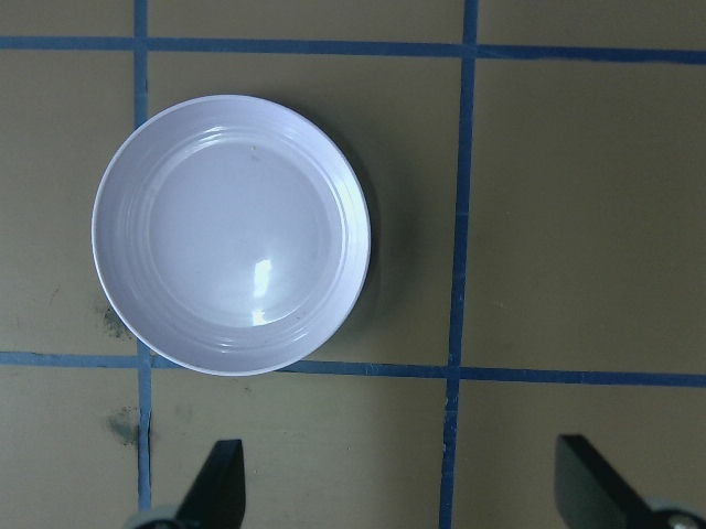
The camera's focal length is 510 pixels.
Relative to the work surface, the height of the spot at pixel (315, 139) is two centimetres.
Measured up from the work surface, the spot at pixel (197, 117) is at two centimetres.
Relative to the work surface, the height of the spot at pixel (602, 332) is zero centimetres.
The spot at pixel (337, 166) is two centimetres above the work surface.
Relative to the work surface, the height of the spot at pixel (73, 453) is zero centimetres.
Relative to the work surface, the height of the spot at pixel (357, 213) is two centimetres.
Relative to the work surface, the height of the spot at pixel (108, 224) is two centimetres.
